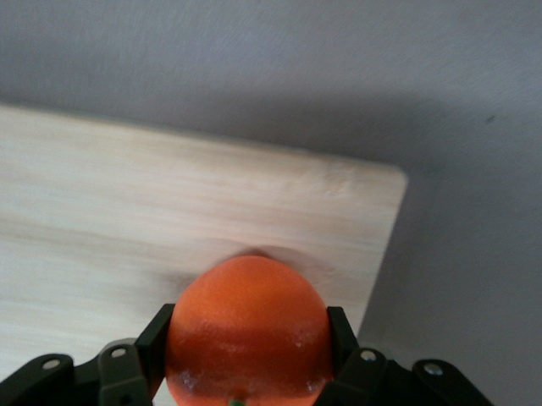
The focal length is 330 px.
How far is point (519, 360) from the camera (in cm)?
20.7
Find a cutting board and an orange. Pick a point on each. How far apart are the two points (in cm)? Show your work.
Cutting board: pixel (117, 211), depth: about 16.3 cm
Orange: pixel (249, 342), depth: about 12.0 cm
Offset in the image plane: about 8.3 cm
Depth offset = 16.3 - 12.0 = 4.3 cm
Distance = sqrt(offset in the image plane^2 + depth offset^2) = sqrt(8.3^2 + 4.3^2) = 9.3 cm
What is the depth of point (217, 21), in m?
0.141
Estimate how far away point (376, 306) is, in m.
0.194
